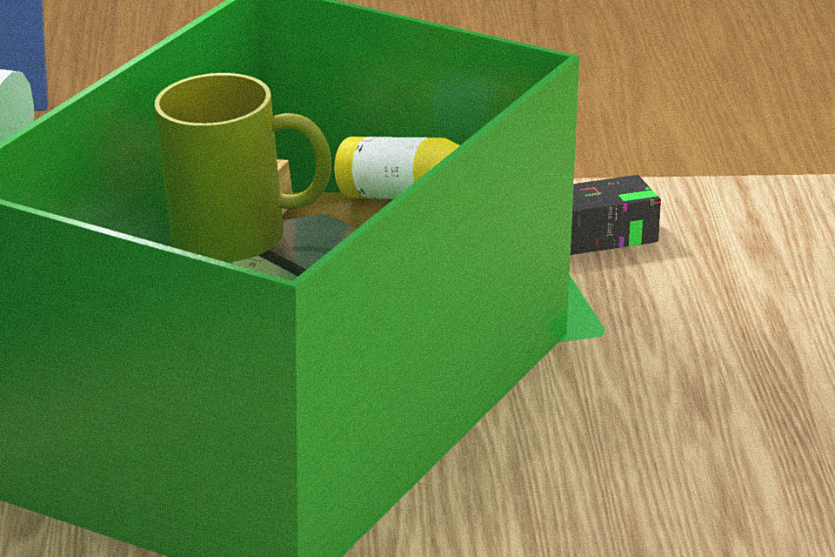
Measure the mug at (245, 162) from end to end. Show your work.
Physical size ≈ 12.4 cm
Edges: (235, 74), (257, 255)
Size in pixels = √((257 - 235)² + (255 - 74)²) = 182 px
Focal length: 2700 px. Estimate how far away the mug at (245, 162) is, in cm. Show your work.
Depth = focal length · physical size / size in pixels = 2700 · 12.4 / 182 = 184.0 cm
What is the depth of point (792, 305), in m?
2.001
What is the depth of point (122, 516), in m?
1.708
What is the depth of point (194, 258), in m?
1.588
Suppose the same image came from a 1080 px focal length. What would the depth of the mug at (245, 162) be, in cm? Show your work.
Depth = focal length · physical size / size in pixels = 1080 · 12.4 / 182 = 73.6 cm
